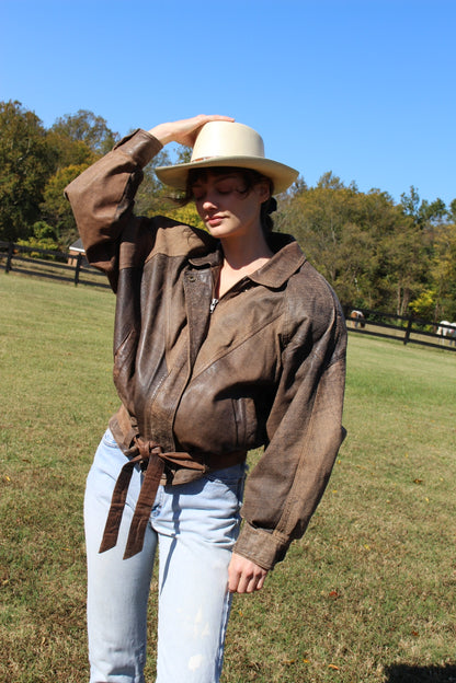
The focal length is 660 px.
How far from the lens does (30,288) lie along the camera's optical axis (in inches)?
801

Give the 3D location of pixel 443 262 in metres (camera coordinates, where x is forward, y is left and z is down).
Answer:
(51.16, -16.70, -6.16)

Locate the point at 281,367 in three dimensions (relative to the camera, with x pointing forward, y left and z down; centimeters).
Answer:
(210, -17, 8)

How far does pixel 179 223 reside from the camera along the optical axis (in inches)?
100

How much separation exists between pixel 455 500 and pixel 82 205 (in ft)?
17.2

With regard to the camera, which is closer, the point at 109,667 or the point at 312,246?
the point at 109,667

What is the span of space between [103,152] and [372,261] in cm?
3865

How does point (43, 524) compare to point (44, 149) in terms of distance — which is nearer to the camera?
point (43, 524)

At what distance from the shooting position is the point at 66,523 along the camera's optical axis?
4355mm

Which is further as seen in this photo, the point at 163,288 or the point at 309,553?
the point at 309,553

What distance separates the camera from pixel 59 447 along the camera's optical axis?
19.2 feet

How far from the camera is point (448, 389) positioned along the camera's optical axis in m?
15.0

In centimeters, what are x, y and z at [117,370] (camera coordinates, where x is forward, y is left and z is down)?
(224, 37, 10)

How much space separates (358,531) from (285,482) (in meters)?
3.36

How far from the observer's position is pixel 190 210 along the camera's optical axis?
124 feet

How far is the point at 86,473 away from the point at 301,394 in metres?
3.68

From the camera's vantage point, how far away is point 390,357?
20.6 meters

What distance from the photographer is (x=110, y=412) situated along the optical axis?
737cm

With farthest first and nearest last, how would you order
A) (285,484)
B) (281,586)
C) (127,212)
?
(281,586) → (127,212) → (285,484)

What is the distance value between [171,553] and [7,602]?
176cm

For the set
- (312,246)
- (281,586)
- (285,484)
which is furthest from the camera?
(312,246)

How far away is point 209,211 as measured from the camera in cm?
226

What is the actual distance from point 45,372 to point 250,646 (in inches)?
234
